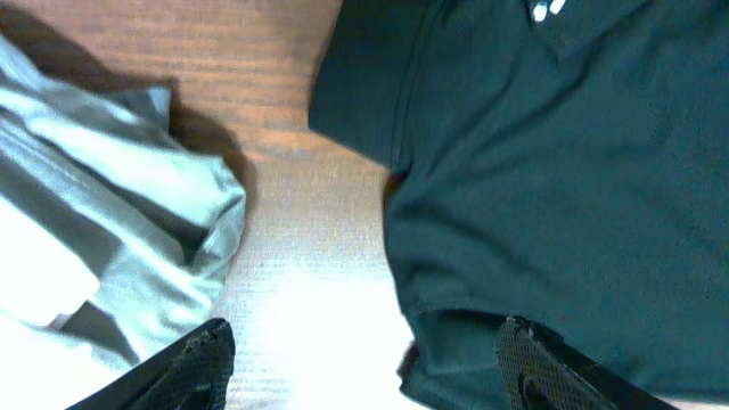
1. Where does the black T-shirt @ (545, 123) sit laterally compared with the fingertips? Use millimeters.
Just about 131 mm to the right.
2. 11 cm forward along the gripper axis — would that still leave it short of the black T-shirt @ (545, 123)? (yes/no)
Yes
